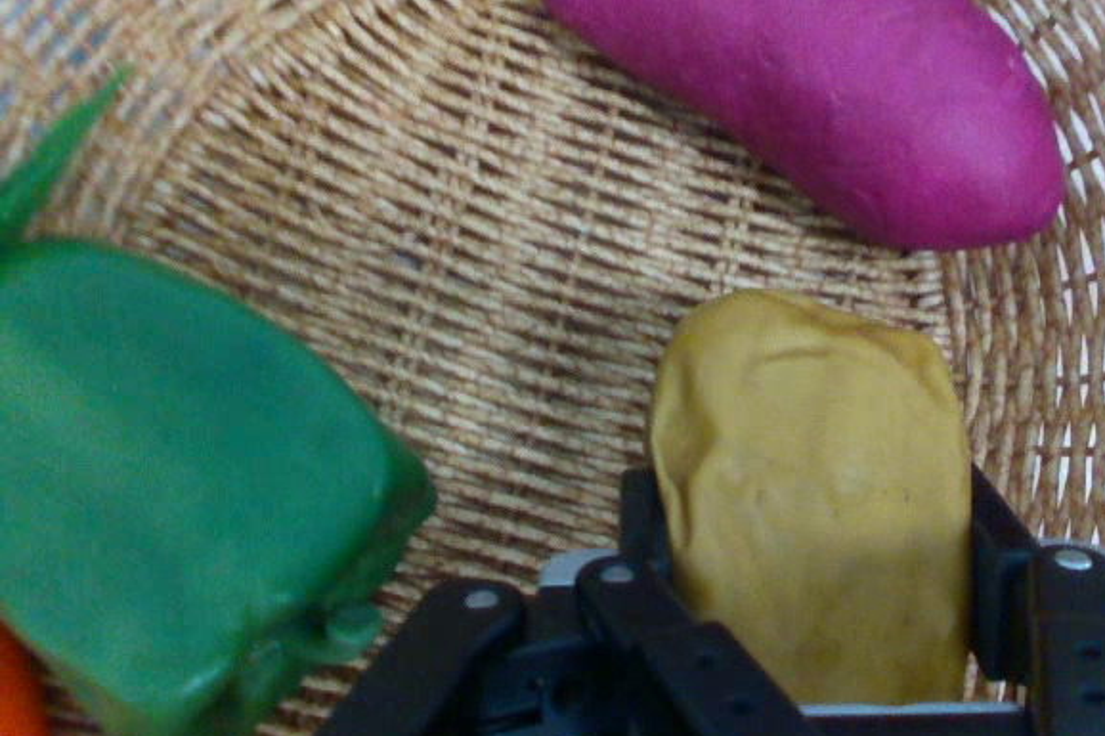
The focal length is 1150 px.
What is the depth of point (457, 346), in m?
0.24
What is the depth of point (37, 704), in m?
0.20
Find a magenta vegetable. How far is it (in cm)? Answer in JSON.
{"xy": [815, 73], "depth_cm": 21.9}
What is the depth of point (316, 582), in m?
0.17
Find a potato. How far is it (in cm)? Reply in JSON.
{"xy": [815, 490], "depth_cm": 16.8}
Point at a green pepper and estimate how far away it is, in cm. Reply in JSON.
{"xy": [173, 490], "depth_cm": 17.1}
